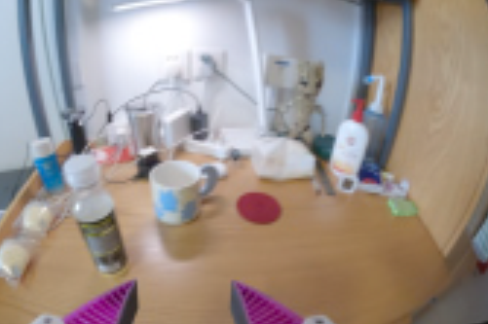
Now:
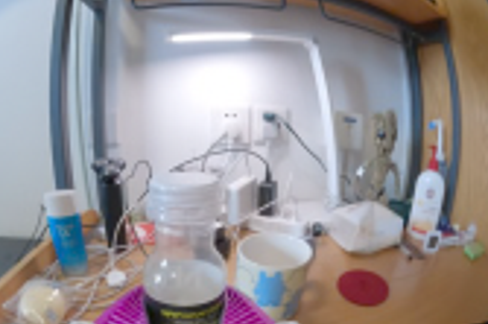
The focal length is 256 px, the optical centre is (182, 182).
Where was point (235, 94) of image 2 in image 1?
[176, 40]
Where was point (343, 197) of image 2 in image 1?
[271, 127]
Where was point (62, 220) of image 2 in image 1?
[43, 159]
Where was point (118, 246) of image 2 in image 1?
hidden
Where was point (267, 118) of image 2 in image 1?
[204, 59]
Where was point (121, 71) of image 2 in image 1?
[80, 28]
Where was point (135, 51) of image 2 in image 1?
[91, 10]
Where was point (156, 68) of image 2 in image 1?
[109, 23]
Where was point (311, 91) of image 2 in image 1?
[247, 36]
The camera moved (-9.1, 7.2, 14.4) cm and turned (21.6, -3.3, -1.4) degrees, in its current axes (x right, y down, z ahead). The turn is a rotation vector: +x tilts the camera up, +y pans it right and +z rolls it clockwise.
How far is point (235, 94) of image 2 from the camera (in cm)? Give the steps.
Same point in image 1: (176, 40)
Lens distortion: too large to triangulate
Depth by eye ~ 53.9 cm
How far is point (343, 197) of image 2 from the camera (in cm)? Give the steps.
Same point in image 1: (271, 127)
Lens distortion: too large to triangulate
Depth by eye ~ 52.1 cm
